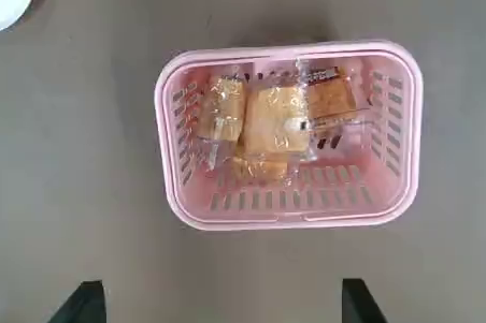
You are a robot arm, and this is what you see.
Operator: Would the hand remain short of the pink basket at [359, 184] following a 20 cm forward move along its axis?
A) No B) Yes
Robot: B
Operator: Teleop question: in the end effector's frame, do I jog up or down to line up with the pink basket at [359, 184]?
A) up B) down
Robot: B
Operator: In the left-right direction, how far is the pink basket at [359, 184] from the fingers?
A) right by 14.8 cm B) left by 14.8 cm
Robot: A
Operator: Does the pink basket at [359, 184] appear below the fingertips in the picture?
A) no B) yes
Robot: A
